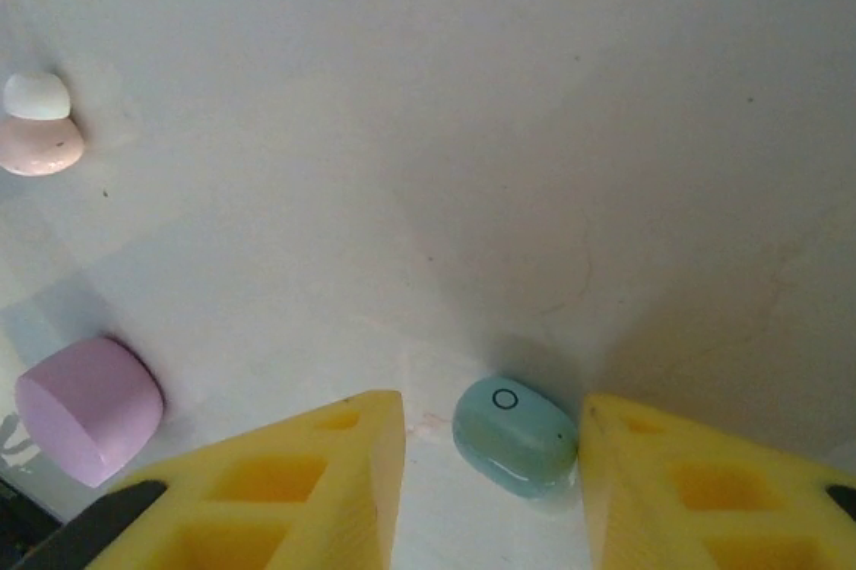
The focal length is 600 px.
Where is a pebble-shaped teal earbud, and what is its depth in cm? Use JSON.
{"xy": [517, 437], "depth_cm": 9.2}
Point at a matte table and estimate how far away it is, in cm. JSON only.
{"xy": [607, 70], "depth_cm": 6.9}
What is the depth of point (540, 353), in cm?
9.6
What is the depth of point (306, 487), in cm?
7.2
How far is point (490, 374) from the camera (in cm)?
10.6
